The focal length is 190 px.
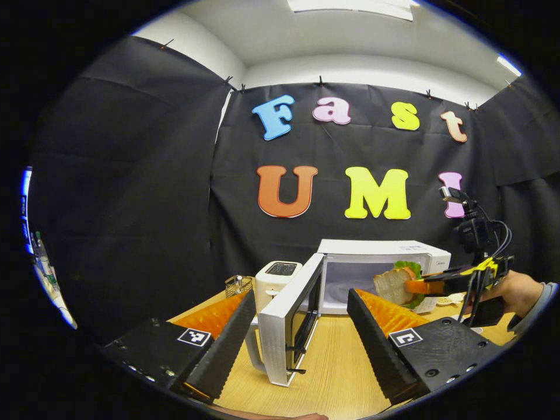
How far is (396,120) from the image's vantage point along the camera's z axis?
82.5 cm

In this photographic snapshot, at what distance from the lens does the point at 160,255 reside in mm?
716

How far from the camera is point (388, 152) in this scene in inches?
32.99

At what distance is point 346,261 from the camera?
458 millimetres

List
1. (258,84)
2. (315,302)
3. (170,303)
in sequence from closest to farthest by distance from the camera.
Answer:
(315,302), (170,303), (258,84)

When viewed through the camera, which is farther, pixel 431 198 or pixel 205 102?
pixel 205 102

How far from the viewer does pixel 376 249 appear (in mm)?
493

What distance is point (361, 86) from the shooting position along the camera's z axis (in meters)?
0.883

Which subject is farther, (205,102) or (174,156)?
(205,102)

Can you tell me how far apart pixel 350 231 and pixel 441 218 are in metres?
0.530

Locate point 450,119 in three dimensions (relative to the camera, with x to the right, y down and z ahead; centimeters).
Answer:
(109.8, -71.7, 70.0)

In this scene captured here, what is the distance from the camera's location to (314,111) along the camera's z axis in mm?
953

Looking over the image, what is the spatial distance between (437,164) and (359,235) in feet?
2.193

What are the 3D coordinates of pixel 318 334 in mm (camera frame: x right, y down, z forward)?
(88, 382, 390)

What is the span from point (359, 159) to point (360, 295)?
0.915 m

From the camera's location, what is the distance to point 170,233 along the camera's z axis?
0.777 meters

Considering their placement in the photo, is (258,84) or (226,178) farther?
(258,84)

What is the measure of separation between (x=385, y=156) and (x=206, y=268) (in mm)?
1201

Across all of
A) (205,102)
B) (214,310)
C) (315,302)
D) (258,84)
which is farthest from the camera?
(258,84)

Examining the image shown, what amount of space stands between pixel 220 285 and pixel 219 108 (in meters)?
1.230

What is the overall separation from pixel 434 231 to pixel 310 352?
0.890 metres

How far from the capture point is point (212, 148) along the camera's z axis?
3.264ft

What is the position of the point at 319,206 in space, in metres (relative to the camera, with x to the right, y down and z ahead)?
(0.196, -0.018, 0.903)
